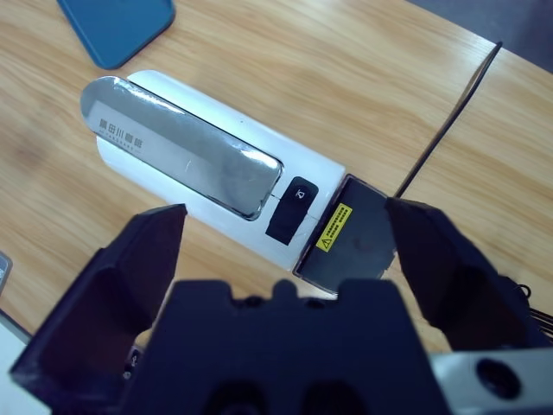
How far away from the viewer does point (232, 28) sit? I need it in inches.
16.6 in
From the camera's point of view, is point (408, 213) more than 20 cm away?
no
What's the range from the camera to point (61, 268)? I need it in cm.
44.6 cm
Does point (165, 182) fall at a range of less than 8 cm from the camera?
no
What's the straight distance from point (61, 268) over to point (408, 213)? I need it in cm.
56.6 cm
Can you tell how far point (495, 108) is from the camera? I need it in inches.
14.7 in
